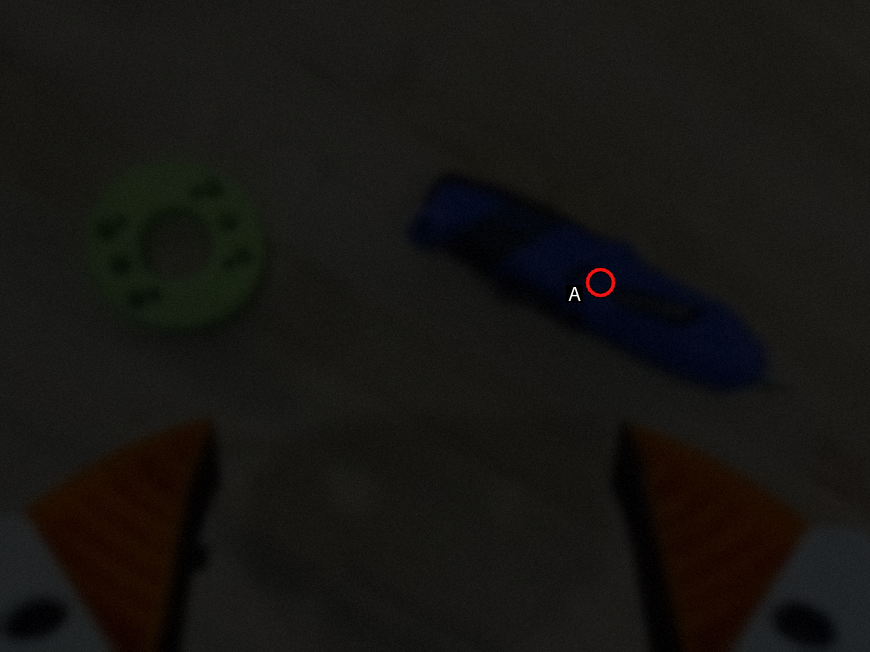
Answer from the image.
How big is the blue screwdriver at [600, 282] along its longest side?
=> Somewhere around 20.5cm.
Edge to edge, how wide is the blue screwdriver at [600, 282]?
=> About 4.9cm.
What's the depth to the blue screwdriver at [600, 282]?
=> Somewhere near 41.2cm.
